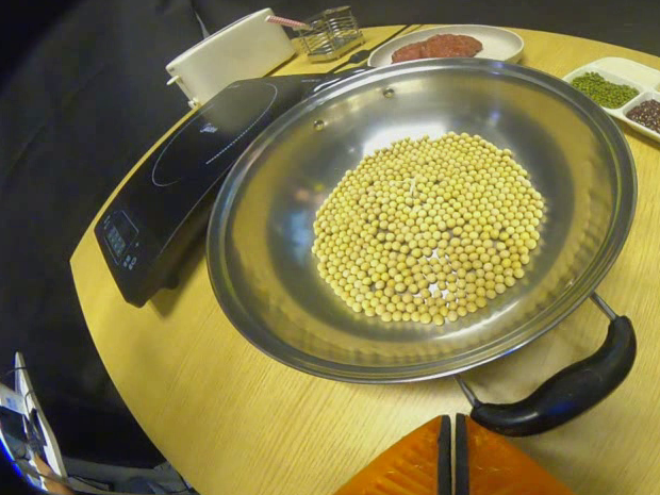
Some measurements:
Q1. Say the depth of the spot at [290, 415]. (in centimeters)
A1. 21.2 cm

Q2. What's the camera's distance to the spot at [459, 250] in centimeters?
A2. 19.9 cm

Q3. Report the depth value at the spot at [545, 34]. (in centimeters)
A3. 36.4 cm

